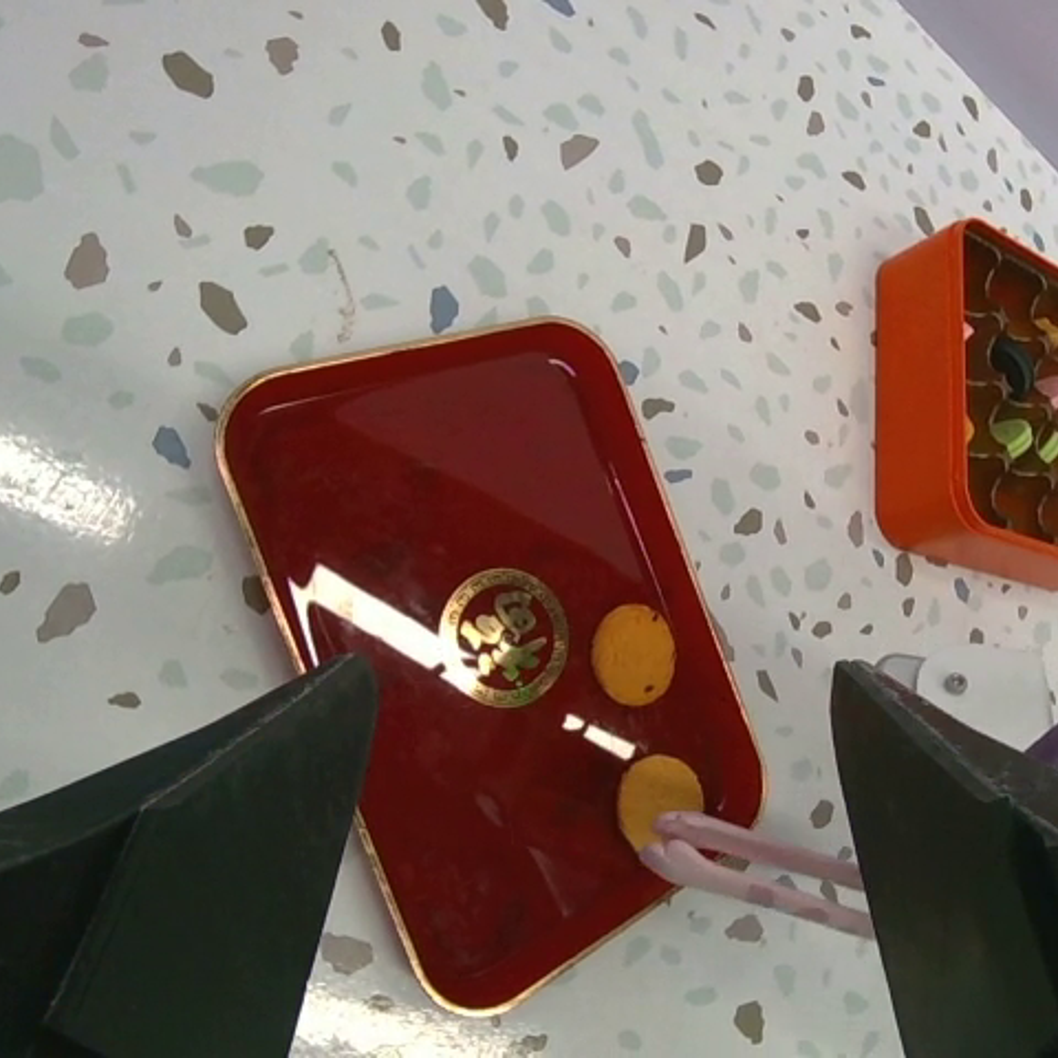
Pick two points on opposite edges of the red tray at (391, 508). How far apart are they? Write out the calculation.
Physical size ≈ 24.1 cm
Edge pixels: (392, 349), (616, 933)
Size in pixels = √((616 - 392)² + (933 - 349)²) = 625 px
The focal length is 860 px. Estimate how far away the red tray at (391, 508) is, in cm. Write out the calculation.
Depth = focal length × physical size / size in pixels = 860 × 24.1 / 625 = 33.2 cm
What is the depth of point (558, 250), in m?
0.395
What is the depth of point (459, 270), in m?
0.365
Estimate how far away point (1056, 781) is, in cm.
9.1
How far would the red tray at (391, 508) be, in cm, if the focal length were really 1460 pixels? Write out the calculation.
Depth = focal length × physical size / size in pixels = 1460 × 24.1 / 625 = 56.3 cm
